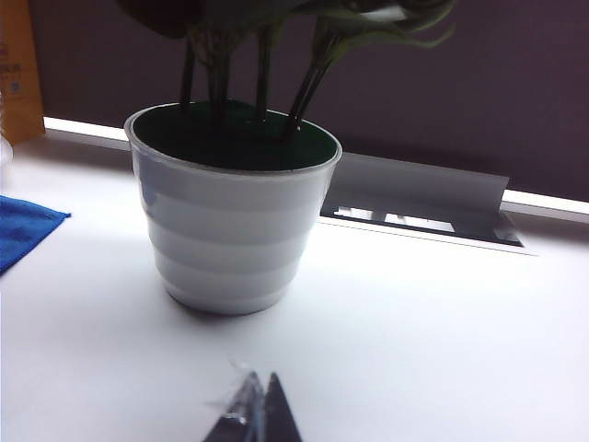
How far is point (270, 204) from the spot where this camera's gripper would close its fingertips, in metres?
0.187

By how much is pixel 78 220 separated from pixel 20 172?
145 mm

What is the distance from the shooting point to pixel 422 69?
1.792 feet

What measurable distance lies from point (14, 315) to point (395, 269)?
12.95 inches

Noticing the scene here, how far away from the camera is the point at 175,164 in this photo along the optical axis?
0.259 meters

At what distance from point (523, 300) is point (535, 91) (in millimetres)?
300

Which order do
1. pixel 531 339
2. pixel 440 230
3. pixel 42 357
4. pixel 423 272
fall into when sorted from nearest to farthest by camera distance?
pixel 42 357
pixel 531 339
pixel 423 272
pixel 440 230

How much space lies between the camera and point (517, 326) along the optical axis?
1.219ft

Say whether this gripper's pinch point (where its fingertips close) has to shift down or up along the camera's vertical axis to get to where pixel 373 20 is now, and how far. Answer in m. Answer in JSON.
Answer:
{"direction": "up", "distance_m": 0.139}

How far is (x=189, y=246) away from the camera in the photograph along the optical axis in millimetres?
294

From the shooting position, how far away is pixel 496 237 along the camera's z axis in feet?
1.715

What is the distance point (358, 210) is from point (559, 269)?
0.773 ft

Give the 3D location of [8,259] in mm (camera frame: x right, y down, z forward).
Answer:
(-247, 31, 352)

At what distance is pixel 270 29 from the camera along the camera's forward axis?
0.307 meters

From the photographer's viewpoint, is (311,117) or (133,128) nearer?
(133,128)

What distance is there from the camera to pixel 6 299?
31.7 cm

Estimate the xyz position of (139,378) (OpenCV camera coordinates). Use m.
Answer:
(-0.105, 0.101, 0.271)

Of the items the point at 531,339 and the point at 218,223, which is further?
the point at 531,339

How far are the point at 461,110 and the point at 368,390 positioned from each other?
0.422 metres

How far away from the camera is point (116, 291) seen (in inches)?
13.44

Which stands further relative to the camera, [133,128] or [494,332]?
[494,332]

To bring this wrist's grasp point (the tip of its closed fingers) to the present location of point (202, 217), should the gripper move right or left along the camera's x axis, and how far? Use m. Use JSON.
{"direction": "left", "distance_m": 0.056}

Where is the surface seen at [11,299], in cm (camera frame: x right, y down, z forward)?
(-22.0, 5.9, 31.8)

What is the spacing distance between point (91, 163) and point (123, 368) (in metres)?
0.365

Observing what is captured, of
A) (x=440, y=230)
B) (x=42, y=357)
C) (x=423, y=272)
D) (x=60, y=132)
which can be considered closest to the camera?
(x=42, y=357)

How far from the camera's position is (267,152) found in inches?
12.08

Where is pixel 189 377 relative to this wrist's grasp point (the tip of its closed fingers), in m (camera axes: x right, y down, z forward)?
(-0.066, 0.065, 0.182)
